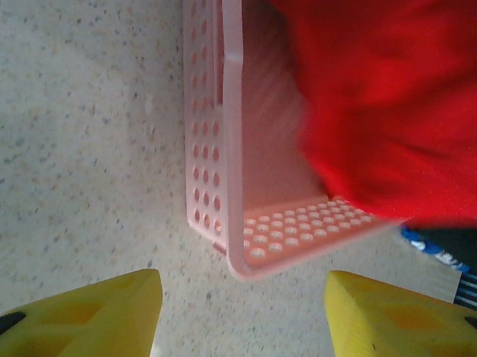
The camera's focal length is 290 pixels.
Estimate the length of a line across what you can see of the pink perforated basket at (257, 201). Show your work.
True size: about 18.3 cm
Edges: (183, 18), (306, 258)
Size in the image = sqrt((306 - 183)^2 + (258 - 18)^2) = 270 px
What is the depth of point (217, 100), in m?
0.155
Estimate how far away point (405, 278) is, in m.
0.468
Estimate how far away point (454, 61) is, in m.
0.128
